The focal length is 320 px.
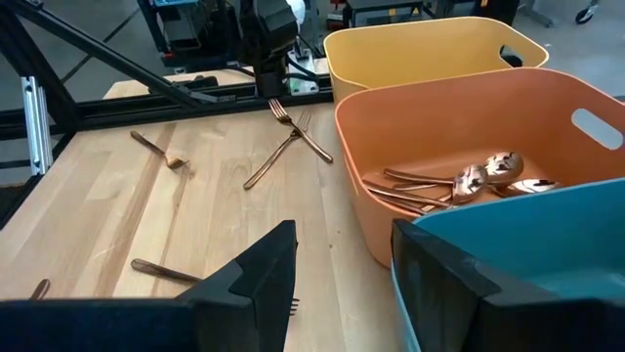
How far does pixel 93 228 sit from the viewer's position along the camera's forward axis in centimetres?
39.4

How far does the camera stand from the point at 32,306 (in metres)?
0.035

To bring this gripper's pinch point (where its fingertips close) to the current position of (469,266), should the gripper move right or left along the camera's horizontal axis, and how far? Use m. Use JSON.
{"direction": "right", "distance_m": 0.025}

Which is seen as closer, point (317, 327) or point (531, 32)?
point (317, 327)

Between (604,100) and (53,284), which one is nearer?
(604,100)

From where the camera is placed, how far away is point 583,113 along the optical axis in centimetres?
34.1

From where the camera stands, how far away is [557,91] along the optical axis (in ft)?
1.156

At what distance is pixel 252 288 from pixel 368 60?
49.8 cm

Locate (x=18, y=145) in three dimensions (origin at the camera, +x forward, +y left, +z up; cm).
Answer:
(54.2, 51.2, 5.7)

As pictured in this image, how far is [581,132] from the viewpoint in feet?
1.107

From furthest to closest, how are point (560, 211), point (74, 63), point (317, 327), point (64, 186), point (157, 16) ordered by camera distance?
point (74, 63) > point (157, 16) > point (64, 186) > point (317, 327) > point (560, 211)

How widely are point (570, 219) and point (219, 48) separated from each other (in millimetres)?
2786

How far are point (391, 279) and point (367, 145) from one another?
0.161m

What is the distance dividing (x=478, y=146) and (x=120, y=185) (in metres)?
0.500

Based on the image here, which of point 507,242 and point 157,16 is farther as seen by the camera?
point 157,16

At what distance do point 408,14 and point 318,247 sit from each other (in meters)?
2.093

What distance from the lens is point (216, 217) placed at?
0.392 meters

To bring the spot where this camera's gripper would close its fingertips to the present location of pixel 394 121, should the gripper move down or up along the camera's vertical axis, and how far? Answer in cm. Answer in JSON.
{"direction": "up", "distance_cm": 8.6}

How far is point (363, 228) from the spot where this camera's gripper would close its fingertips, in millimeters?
212

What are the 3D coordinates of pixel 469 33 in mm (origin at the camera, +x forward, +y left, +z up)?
(490, -243, 225)

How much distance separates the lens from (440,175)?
0.412 meters

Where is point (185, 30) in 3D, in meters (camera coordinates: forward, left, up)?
(2.457, 1.007, 1.150)

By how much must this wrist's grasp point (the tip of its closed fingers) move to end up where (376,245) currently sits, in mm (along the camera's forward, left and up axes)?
(191, -49, -46)

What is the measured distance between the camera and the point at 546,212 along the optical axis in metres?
0.243

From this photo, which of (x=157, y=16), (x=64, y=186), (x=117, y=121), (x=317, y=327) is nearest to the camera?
(x=317, y=327)

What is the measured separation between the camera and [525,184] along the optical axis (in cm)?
37.7

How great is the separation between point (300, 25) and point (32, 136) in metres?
0.452
